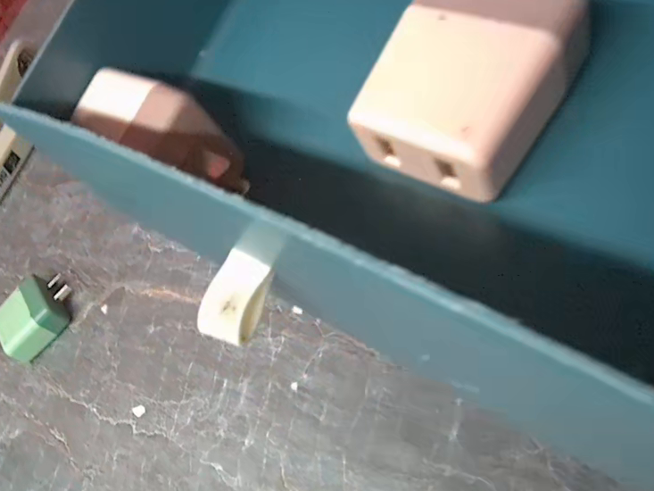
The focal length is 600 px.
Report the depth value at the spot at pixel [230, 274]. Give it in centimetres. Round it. The camera is 15 centimetres from the spot at pixel [230, 274].
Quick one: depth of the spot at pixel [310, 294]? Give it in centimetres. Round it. I'd say 15 centimetres.
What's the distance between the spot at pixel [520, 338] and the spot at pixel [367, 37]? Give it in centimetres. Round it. roughly 14 centimetres
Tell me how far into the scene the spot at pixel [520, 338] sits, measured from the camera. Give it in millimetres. That's 92 millimetres.
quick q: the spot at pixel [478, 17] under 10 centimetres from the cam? no
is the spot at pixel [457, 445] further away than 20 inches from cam no
